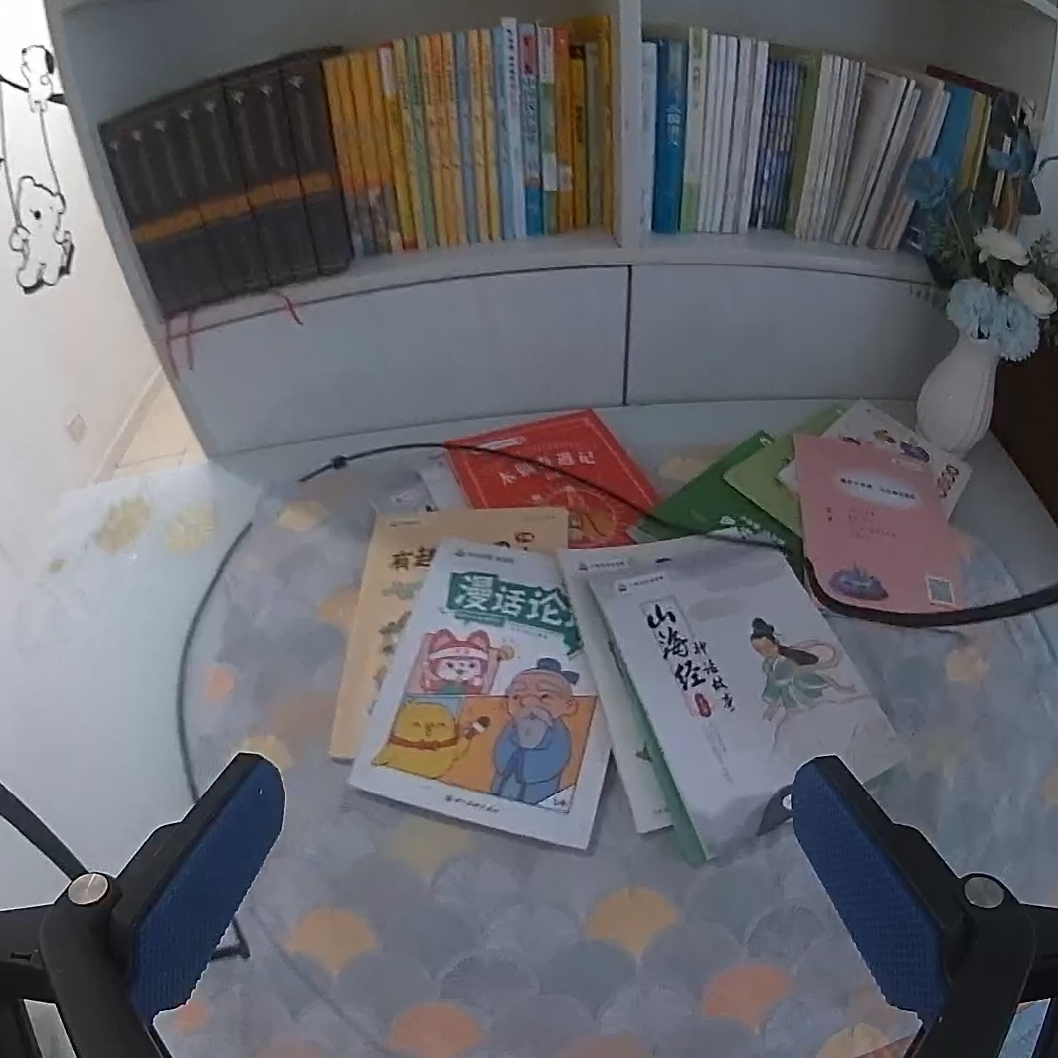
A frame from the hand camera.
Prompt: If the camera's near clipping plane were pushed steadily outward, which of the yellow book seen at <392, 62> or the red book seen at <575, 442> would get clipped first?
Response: The yellow book

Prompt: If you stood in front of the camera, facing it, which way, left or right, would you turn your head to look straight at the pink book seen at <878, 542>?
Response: Left

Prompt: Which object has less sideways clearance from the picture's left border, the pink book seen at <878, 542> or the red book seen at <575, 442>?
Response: The red book

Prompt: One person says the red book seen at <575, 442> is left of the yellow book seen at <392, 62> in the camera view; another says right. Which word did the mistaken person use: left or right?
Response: Left

